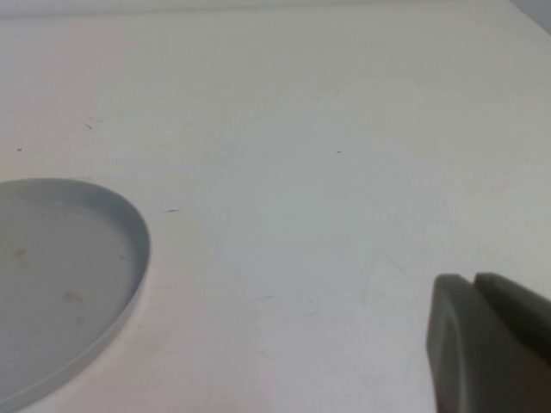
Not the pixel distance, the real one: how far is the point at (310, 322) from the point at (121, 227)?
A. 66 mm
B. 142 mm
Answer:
B. 142 mm
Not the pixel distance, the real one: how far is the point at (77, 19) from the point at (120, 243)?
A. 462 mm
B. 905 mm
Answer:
A. 462 mm
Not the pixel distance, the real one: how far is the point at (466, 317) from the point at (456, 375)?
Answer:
12 mm
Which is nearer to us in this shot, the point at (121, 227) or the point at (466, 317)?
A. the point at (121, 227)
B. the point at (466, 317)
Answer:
B. the point at (466, 317)
